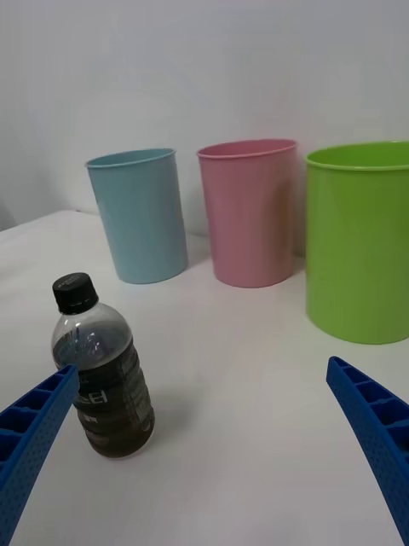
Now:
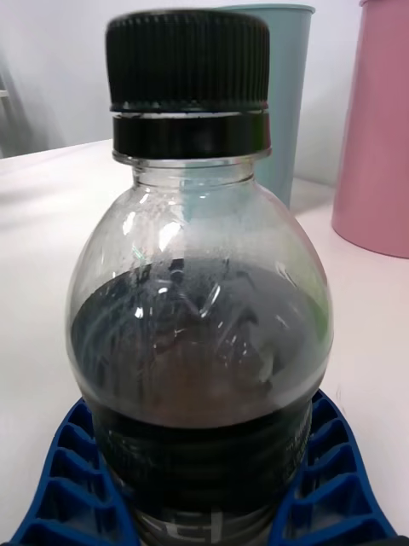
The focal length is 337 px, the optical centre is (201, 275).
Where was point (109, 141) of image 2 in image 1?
[53, 215]
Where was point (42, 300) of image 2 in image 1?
[31, 351]
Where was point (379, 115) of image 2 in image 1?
[215, 213]
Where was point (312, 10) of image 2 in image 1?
[172, 155]
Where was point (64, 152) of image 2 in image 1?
[17, 231]
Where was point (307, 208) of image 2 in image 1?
[200, 261]
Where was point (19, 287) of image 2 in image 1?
[13, 345]
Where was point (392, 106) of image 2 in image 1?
[219, 209]
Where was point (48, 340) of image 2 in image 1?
[41, 372]
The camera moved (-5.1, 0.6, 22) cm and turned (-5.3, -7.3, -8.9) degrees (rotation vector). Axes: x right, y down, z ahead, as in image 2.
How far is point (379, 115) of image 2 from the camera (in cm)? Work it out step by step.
Match in image 1: (215, 213)
Lens distortion: small
With the camera's turn undone = (215, 213) rotated by (5.3, 7.3, 8.9) degrees = (271, 185)
Parallax in x = 271 - 379 = -108 px
Pixels from centre = 271 - 201 = 70 px
Depth = (focal length · move right - pixels from centre · move ahead) / parallax = (337 · (-5.1) - 70 · 22) / (-108) = (-1718.7 - 1540) / (-108) = -3258.7 / (-108) = 30.2 cm
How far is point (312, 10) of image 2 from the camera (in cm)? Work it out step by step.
Match in image 1: (172, 155)
Lens distortion: too large to triangulate
Depth by eye ≈ 32.8 cm
